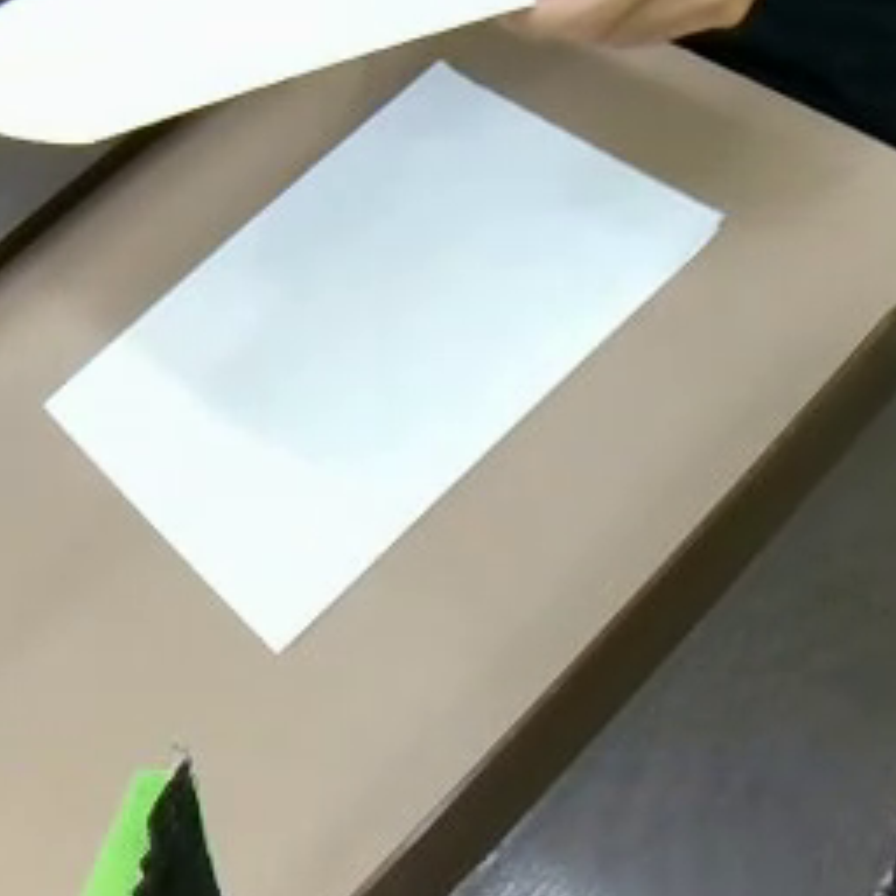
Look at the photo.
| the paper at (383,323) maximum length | 0.30 m. |
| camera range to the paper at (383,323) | 0.62 m. |
